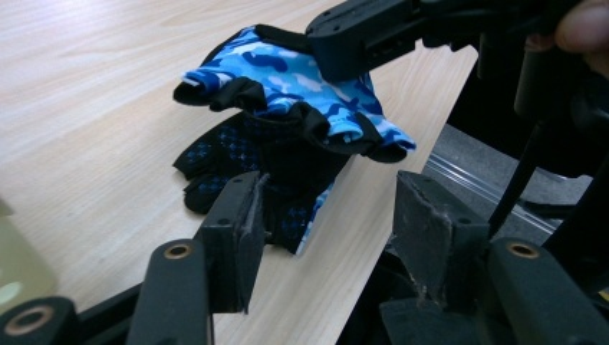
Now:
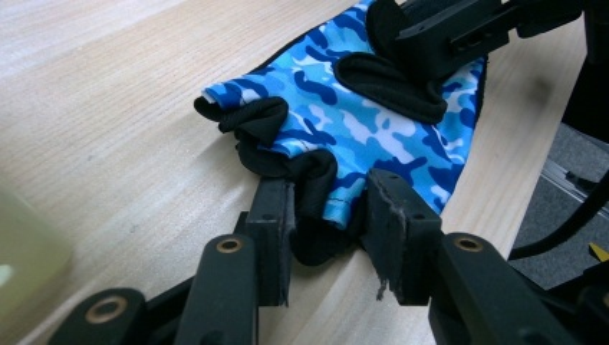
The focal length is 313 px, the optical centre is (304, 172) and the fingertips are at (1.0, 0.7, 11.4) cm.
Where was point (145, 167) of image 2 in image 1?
[110, 217]
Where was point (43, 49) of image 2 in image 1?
[35, 140]
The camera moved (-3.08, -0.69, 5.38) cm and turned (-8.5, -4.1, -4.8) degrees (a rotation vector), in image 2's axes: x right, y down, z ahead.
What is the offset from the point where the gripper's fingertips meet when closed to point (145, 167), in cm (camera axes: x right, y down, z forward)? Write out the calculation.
Same point in image 1: (110, 217)
Lens distortion: small
Corrected for the turn = (110, 217) rotated by (8.5, 4.1, 4.8) degrees = (140, 155)
Disparity in y = 155 − 167 = -12 px
Pixels from centre = 155 − 172 = -17 px
Depth = (focal length × move down − pixels from centre × move ahead) ÷ disparity = (313 × (-0.69) − (-17) × 5.38) ÷ (-12) = (-215.97 − (-91.46)) ÷ (-12) = -124.51 ÷ (-12) = 10.4 cm
Right of the camera = (x − centre x) × depth ÷ focal length = (145 − 304) × 10.4 ÷ 313 = -5.3 cm
Down from the camera = (y − centre y) × depth ÷ focal length = (167 − 172) × 10.4 ÷ 313 = -0.2 cm
From the fingertips = (right, down, depth) − fingertips = (-5.3, -0.2, 10.4) − (1.0, 0.7, 11.4) = (-6.3, -0.9, -1.0) cm
If I closed now, would that point be between the fingertips? no
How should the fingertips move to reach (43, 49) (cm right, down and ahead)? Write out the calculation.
Same point in image 1: (35, 140)
Lens distortion: small, but the point shifts too little to triangulate reliably
Depth by eye ≈ 12.6 cm
Right of the camera = (x − centre x) × depth ÷ focal length = (43 − 304) × 12.6 ÷ 313 = -10.5 cm
Down from the camera = (y − centre y) × depth ÷ focal length = (49 − 172) × 12.6 ÷ 313 = -5.0 cm
From the fingertips = (right, down, depth) − fingertips = (-10.5, -5.0, 12.6) − (1.0, 0.7, 11.4) = (-11.5, -5.7, 1.2) cm
If I closed now, would that point be between the fingertips? no
